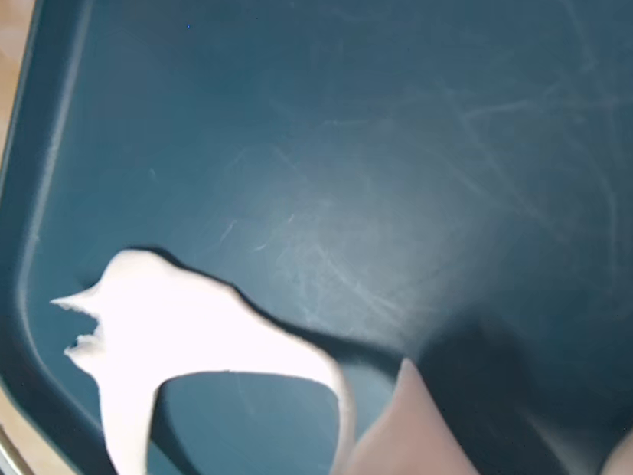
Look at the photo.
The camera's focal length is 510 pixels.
Question: Can you estimate how far pixel (464, 436) is from pixel (459, 102) in cm?
Answer: roughly 7.3 cm

Question: From where this photo was taken, how far away is pixel (459, 102) in cm?
Answer: roughly 11.3 cm

Question: is pixel (57, 413) closer than 30 cm to the camera
(Y/N)
Answer: Y

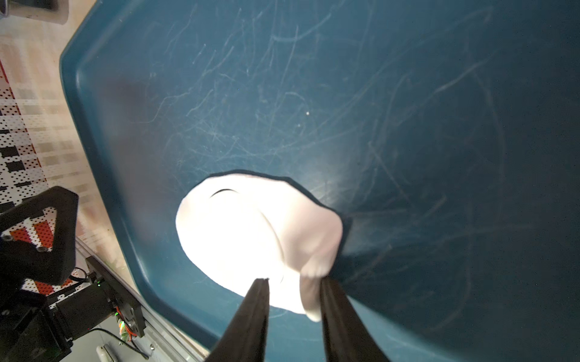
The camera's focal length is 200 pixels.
Question: Can you estimate how far pixel (170, 118) is from pixel (202, 191) in cm?
Answer: roughly 5.2 cm

Question: From where this photo was taken, how far away is pixel (504, 259) in cm?
Answer: roughly 6.5 cm

Question: is pixel (170, 118) closer than 6 cm to the camera
(Y/N)
Answer: N

